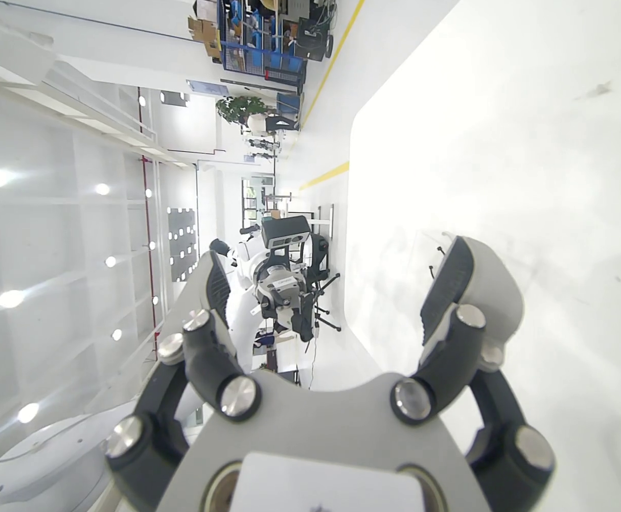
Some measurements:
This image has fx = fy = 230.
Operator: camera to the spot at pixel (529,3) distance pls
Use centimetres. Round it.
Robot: 18 cm
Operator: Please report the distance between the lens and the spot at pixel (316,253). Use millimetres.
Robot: 3037 mm
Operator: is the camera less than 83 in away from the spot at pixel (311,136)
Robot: no
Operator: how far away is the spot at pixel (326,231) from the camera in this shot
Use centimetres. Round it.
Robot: 329 cm
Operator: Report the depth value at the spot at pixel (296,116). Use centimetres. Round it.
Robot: 513 cm
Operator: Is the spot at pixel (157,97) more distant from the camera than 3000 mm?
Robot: yes
